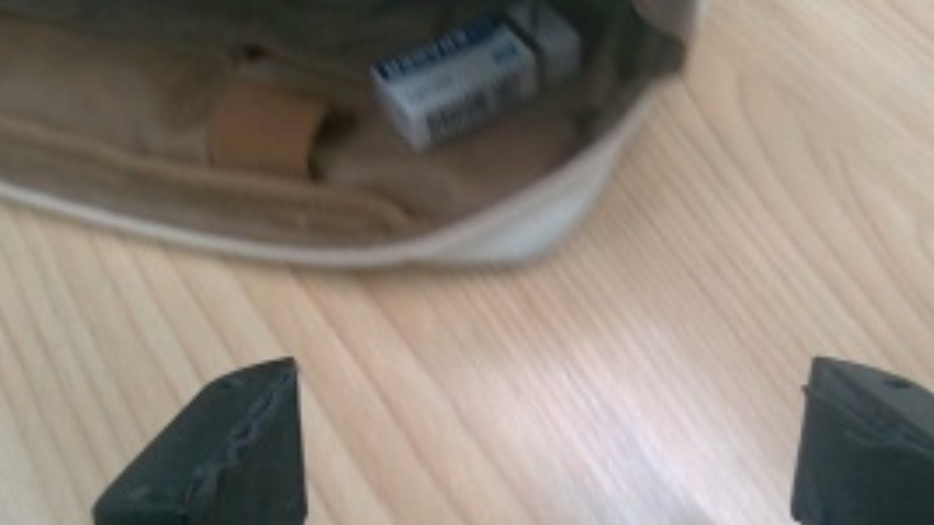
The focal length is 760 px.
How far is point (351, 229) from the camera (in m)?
0.17
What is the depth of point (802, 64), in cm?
18.0
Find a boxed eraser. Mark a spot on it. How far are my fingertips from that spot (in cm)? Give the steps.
Where the fingertips would meet: at (545, 407), depth ~ 11.2 cm
Boxed eraser: at (453, 82), depth ~ 15.9 cm
Ahead = object depth - fingertip depth = 15.9 - 11.2 = 4.7 cm
Right of the fingertips ~ -1.6 cm
Down from the fingertips ~ -6.5 cm
Distance = sqrt(ahead**2 + right**2 + down**2) = sqrt(4.7**2 + (-1.6)**2 + (-6.5)**2) = 8.2 cm
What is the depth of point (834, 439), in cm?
8.6
